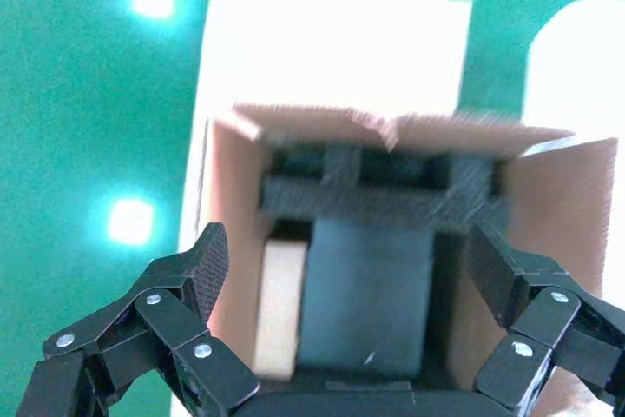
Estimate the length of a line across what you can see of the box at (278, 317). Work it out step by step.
True size ~ 17.4 cm
Opposite edges: (272, 378), (287, 240)
Size in the image = sqrt((287 - 272)**2 + (378 - 240)**2) = 139 px
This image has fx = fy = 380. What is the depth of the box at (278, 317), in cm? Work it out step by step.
Distance = focal length * true size / size in the image = 380 * 17.4 / 139 = 47.6 cm
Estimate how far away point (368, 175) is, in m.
0.426
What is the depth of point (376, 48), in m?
0.461
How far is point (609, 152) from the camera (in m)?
0.275
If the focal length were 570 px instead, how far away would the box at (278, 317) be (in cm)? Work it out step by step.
Distance = focal length * true size / size in the image = 570 * 17.4 / 139 = 71.4 cm
